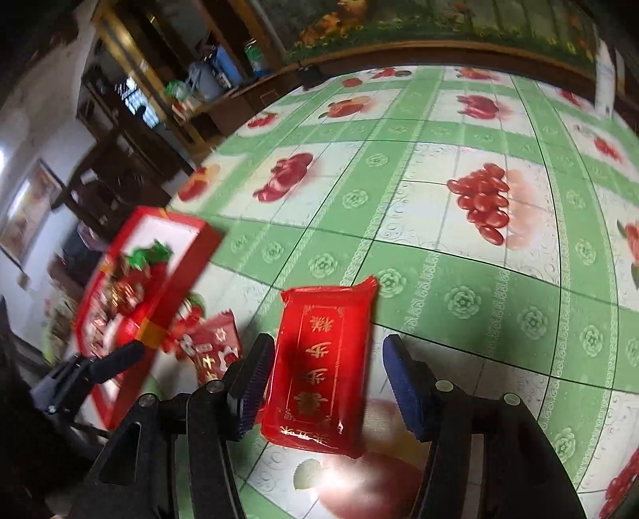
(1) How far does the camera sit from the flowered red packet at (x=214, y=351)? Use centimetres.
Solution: 14.5
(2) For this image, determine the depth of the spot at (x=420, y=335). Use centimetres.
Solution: 13.1
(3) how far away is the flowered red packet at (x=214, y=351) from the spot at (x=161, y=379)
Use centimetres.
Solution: 10.4
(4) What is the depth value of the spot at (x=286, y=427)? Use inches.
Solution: 4.4
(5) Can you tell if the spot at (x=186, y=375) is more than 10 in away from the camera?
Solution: no
